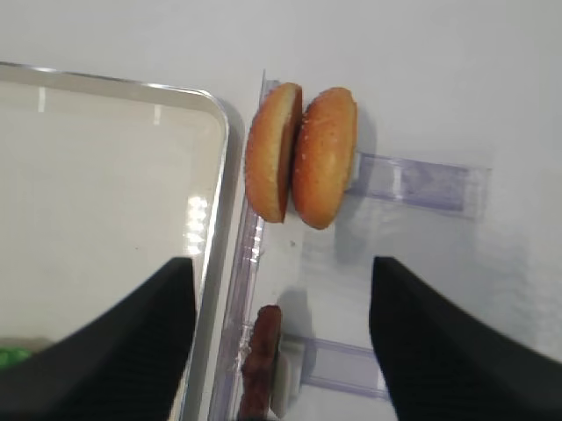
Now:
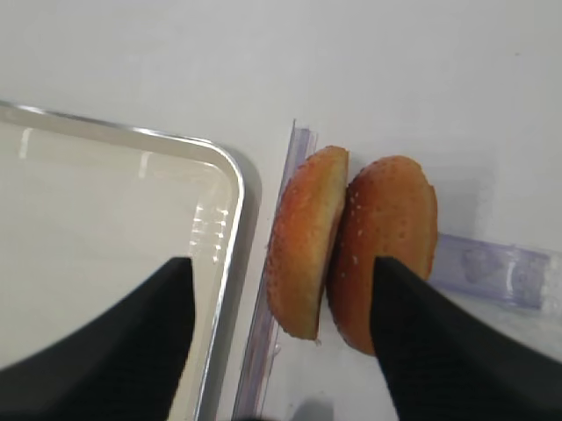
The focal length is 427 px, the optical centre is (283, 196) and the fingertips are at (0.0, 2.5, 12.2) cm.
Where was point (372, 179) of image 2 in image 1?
[316, 103]
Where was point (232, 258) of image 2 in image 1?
[222, 182]
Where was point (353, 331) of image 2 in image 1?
[307, 210]
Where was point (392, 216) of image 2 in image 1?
[327, 123]
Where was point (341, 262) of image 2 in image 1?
[295, 162]
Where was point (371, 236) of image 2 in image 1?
[312, 138]
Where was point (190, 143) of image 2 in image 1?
[185, 92]
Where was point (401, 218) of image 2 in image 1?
[332, 123]
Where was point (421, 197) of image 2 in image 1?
[347, 108]
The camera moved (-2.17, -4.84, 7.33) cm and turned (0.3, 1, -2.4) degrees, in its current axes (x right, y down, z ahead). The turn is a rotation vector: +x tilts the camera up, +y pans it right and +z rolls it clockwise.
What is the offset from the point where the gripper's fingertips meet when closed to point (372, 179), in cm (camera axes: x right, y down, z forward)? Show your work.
In image 1: (316, 103)
Lens distortion: small
With the camera's turn undone = (316, 103) rotated by (-0.3, -1, 2.4) degrees = (312, 107)
Disparity in y = 107 − 179 = -72 px
Pixels from centre = 107 − 196 = -89 px
Depth = (focal length × move down − pixels from centre × move ahead) / disparity = (427 × (-4.84) − (-89) × 7.33) / (-72) = (-2066.68 − (-652.37)) / (-72) = -1414.31 / (-72) = 19.6 cm
Right of the camera = (x − centre x) × depth / focal length = (372 − 283) × 19.6 / 427 = 4.1 cm
Down from the camera = (y − centre y) × depth / focal length = (179 − 196) × 19.6 / 427 = -0.8 cm
From the fingertips = (right, down, depth) − fingertips = (4.1, -0.8, 19.6) − (0.0, 2.5, 12.2) = (4.1, -3.3, 7.4) cm
Would the fingertips close on that exact spot? no
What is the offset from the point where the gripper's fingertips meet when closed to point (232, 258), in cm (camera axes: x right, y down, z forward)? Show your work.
In image 1: (222, 182)
Lens distortion: small
With the camera's turn undone = (222, 182) rotated by (-0.3, -1, 2.4) degrees = (215, 181)
Disparity in y = 181 − 258 = -77 px
Pixels from centre = 181 − 196 = -15 px
Depth = (focal length × move down − pixels from centre × move ahead) / disparity = (427 × (-4.84) − (-15) × 7.33) / (-77) = (-2066.68 − (-109.95)) / (-77) = -1956.73 / (-77) = 25.4 cm
Right of the camera = (x − centre x) × depth / focal length = (232 − 283) × 25.4 / 427 = -3.0 cm
Down from the camera = (y − centre y) × depth / focal length = (258 − 196) × 25.4 / 427 = 3.7 cm
From the fingertips = (right, down, depth) − fingertips = (-3.0, 3.7, 25.4) − (0.0, 2.5, 12.2) = (-3.0, 1.2, 13.2) cm
Would the fingertips close on that exact spot? no
